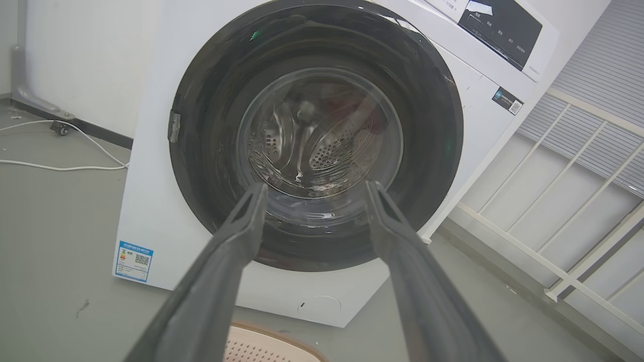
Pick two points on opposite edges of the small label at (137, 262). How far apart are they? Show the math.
Physical span ≈ 6.8 cm
Opposite edges: (117, 257), (149, 265)
Span in the image = √((149 − 117)² + (265 − 257)²) = 33 px
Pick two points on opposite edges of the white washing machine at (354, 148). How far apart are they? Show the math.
Physical span ≈ 63.7 cm
Opposite edges: (140, 104), (479, 174)
Span in the image = √((479 − 140)² + (174 − 104)²) = 346 px
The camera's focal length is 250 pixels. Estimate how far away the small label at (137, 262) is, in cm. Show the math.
Distance = focal length × physical span ÷ span in the image = 250 × 6.8 ÷ 33 = 51.5 cm
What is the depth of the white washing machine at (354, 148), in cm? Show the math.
Distance = focal length × physical span ÷ span in the image = 250 × 63.7 ÷ 346 = 46.0 cm
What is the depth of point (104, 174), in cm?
83.4
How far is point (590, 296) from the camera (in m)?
1.452
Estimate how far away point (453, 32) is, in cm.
38.5
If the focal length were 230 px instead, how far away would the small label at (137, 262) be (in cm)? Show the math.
Distance = focal length × physical span ÷ span in the image = 230 × 6.8 ÷ 33 = 47.4 cm
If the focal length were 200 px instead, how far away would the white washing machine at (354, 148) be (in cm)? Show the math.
Distance = focal length × physical span ÷ span in the image = 200 × 63.7 ÷ 346 = 36.8 cm
